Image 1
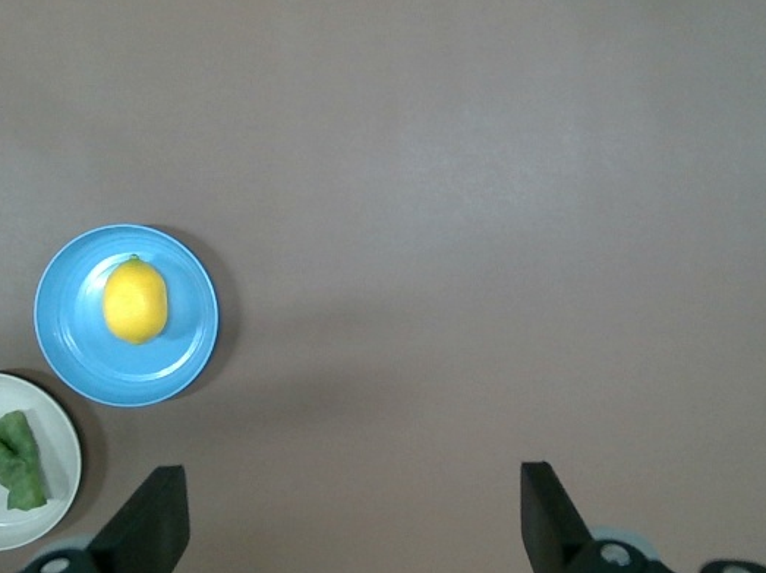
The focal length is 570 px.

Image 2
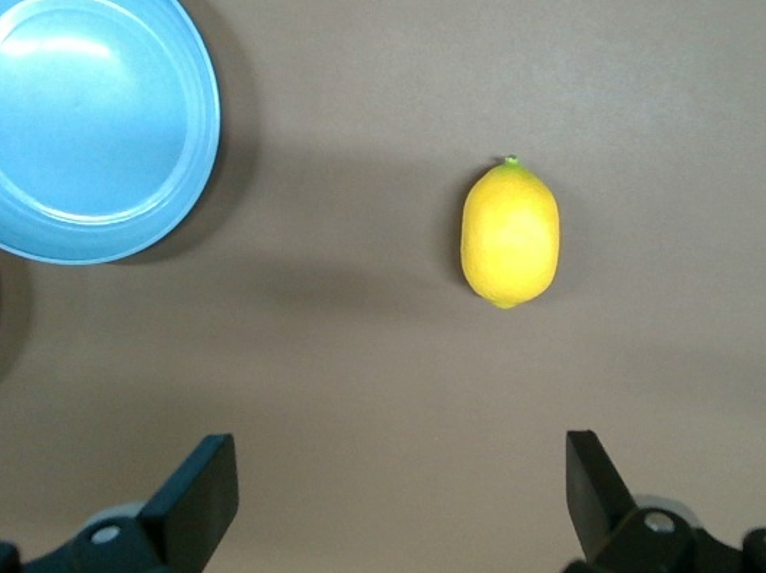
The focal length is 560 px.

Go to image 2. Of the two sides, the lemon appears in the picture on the right.
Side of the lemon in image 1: left.
